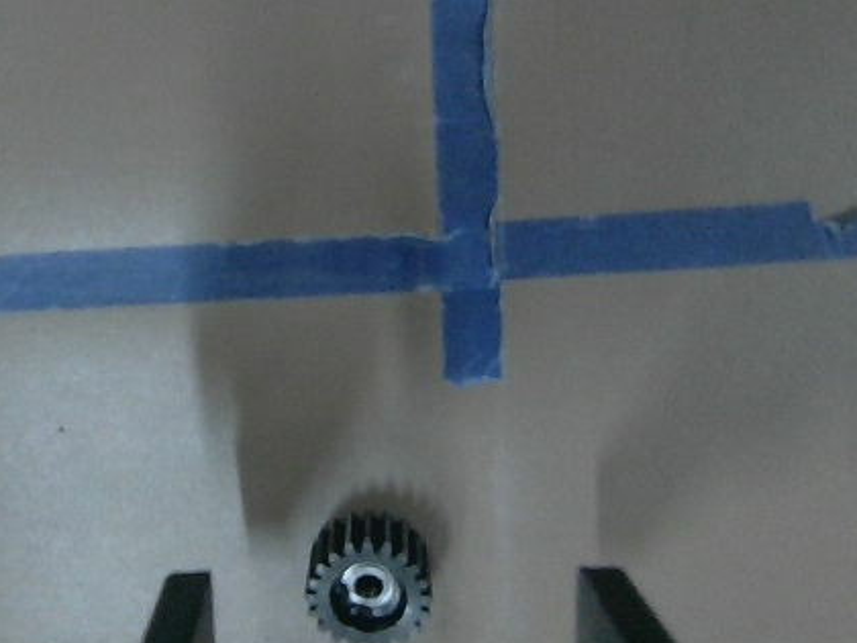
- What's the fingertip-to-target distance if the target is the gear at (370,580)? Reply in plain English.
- Straight-line range from the fingertips to the gear at (370,580): 0.3 inches.
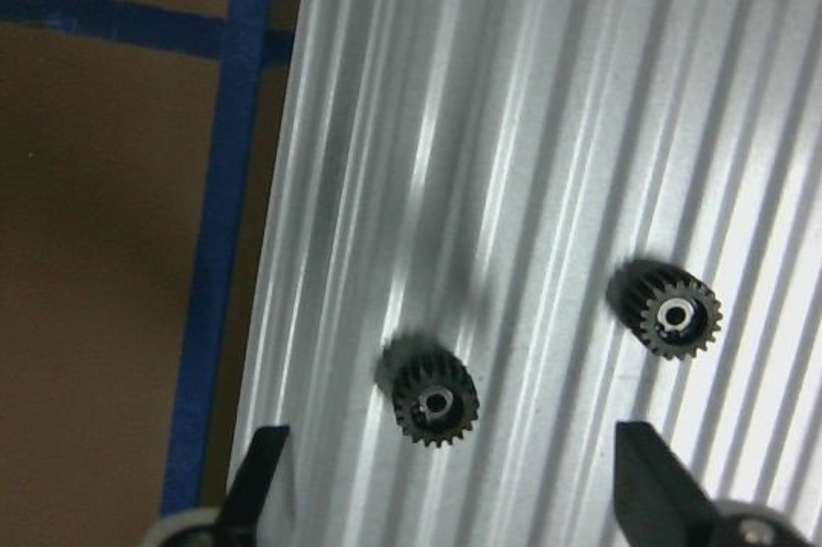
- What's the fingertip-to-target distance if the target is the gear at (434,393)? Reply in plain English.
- Straight-line range from the fingertips to the gear at (434,393): 0.9 inches.
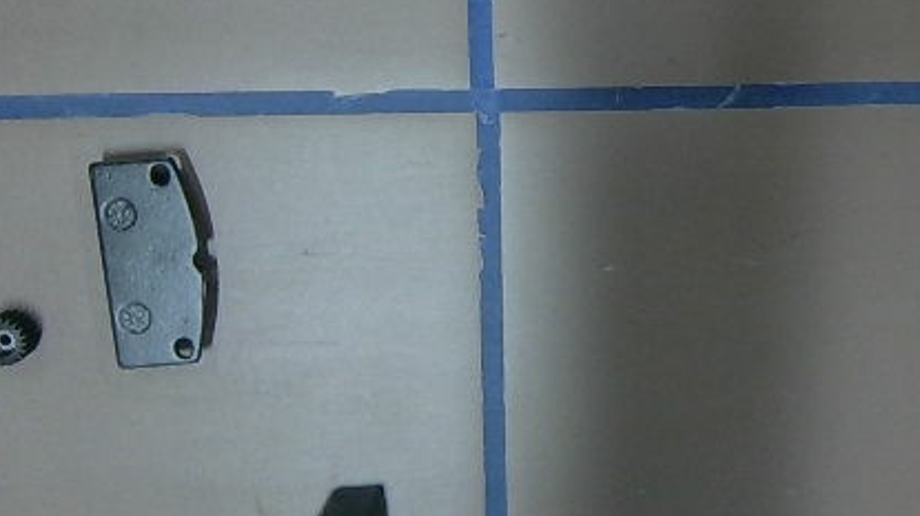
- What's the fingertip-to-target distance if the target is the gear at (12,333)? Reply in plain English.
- Straight-line range from the fingertips to the gear at (12,333): 15.0 inches.
